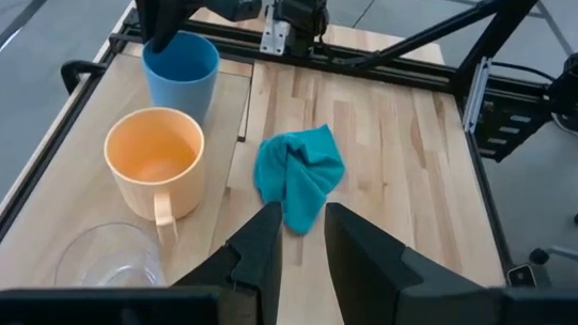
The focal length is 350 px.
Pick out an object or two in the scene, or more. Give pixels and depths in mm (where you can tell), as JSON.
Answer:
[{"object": "glass cup", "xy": [111, 265]}, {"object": "blue cup", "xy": [182, 73]}, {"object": "orange mug", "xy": [156, 164], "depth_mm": 388}]

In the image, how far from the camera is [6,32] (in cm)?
174.7

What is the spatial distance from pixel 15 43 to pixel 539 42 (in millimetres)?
3132

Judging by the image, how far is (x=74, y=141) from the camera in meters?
0.425

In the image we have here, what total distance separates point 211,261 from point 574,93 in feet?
3.069

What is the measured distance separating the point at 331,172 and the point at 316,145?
2.32 inches

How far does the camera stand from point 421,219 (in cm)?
60.0

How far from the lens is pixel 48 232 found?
36.2 centimetres

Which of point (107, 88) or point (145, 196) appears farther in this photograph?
point (107, 88)

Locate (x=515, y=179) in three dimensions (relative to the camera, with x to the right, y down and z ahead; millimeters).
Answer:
(1054, 77, 1651)

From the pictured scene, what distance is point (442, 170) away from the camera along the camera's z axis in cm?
67.1

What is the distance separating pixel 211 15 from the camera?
0.808m

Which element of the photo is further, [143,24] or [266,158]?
[266,158]

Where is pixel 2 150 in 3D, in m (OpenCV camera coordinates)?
(-1.179, -0.050, 1.355)

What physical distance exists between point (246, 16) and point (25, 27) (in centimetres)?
211.4

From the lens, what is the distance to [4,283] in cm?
32.3

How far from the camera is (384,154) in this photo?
0.668m

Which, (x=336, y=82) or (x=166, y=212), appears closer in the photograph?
(x=166, y=212)
